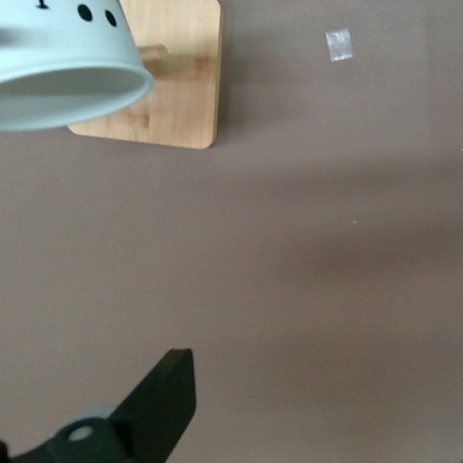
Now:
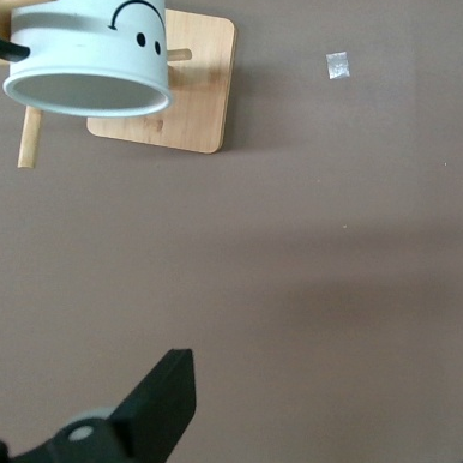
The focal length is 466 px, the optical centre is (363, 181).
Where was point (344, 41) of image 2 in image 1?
[346, 16]
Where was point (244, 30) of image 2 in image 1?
[231, 8]
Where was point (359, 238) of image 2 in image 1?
[370, 233]
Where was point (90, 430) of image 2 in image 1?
on the gripper
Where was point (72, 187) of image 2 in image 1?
[59, 190]
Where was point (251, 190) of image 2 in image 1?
[251, 186]
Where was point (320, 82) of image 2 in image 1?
[321, 64]
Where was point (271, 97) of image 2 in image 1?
[267, 84]
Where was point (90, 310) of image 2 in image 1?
[92, 316]
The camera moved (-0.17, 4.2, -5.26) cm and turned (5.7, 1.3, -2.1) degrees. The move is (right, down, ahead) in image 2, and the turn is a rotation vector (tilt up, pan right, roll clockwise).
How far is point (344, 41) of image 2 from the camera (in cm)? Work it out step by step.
In image 1: (346, 16)
Lens distortion: small
Corrected for the turn = (346, 16) rotated by (-5.7, -1.3, 2.1) degrees = (341, 66)
Shift in y = 66 - 41 = 25 px
Pixels from centre = 66 - 181 = -115 px
Depth = (focal length * move down - pixels from centre * move ahead) / shift = (466 * 4.2 - (-115) * (-5.26)) / 25 = (1957.2 - 604.9) / 25 = 1352.3 / 25 = 54.1 cm
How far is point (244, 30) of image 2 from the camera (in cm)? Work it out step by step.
In image 1: (231, 8)
Lens distortion: small
Corrected for the turn = (231, 8) rotated by (-5.7, -1.3, 2.1) degrees = (229, 53)
Shift in y = 53 - 30 = 23 px
Pixels from centre = 53 - 181 = -128 px
Depth = (focal length * move down - pixels from centre * move ahead) / shift = (466 * 4.2 - (-128) * (-5.26)) / 23 = (1957.2 - 673.28) / 23 = 1283.92 / 23 = 55.8 cm
